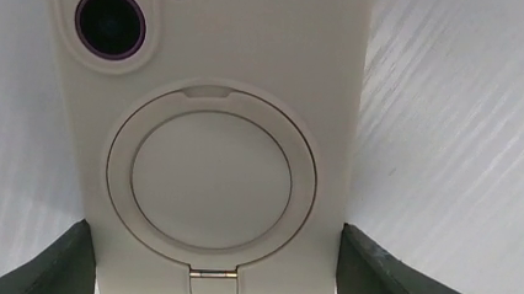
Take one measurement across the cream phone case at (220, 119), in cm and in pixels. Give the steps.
Real size ≈ 7.0 cm
Edge pixels: (69, 119), (354, 119)
Apparent size = 354 - 69 = 285 px
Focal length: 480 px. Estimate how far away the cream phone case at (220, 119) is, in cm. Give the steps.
Distance from the camera = focal length * real size / apparent size = 480 * 7.0 / 285 = 11.8 cm
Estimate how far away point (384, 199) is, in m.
0.141
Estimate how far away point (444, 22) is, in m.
0.115
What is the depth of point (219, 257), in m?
0.136
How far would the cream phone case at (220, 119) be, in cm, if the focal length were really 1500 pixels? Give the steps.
Distance from the camera = focal length * real size / apparent size = 1500 * 7.0 / 285 = 36.8 cm
